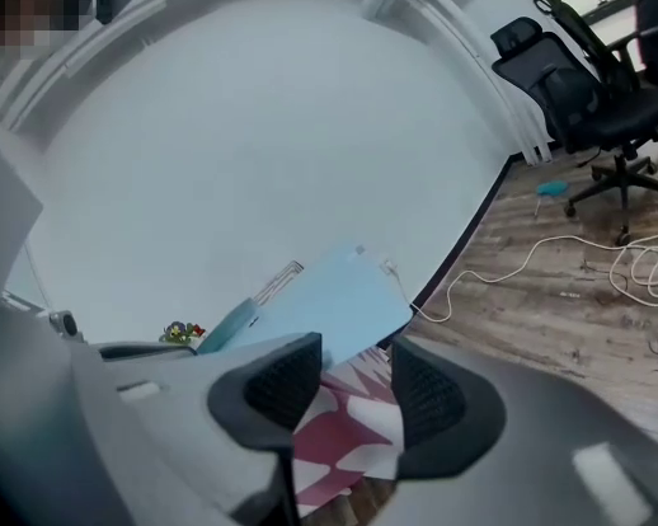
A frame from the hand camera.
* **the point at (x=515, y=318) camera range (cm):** 59.9
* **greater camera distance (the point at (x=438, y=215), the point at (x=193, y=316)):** point at (x=438, y=215)
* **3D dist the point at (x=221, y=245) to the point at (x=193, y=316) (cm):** 37.1
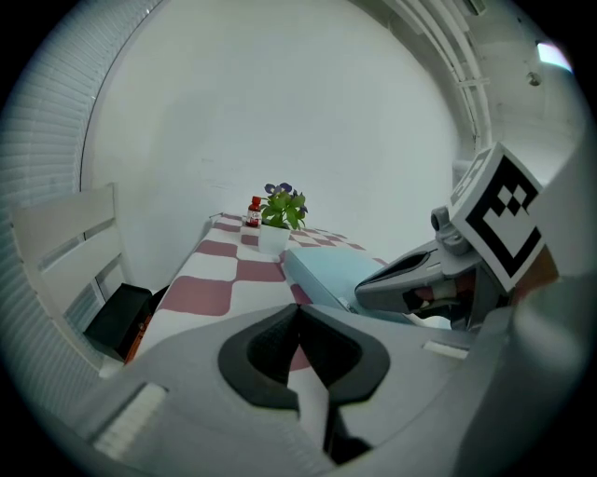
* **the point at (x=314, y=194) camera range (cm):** 66.8
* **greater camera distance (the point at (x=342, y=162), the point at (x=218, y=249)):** point at (x=342, y=162)
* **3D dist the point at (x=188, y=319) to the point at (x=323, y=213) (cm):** 69.0
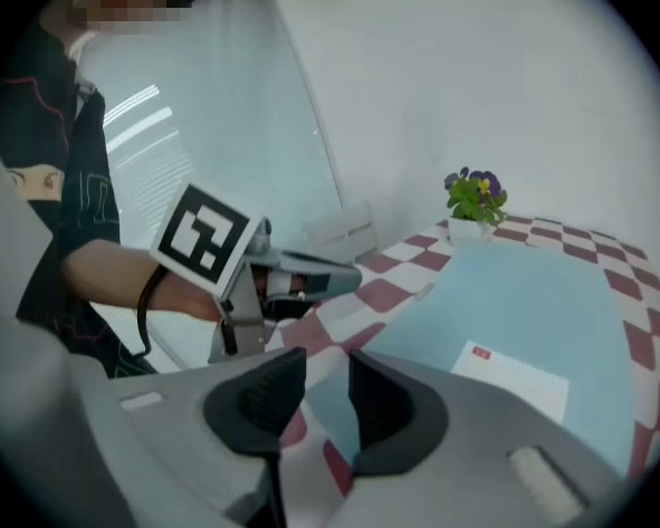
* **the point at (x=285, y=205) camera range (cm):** 67.4
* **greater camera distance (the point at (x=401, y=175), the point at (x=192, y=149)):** point at (x=401, y=175)
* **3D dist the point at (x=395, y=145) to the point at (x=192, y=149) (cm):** 85.6
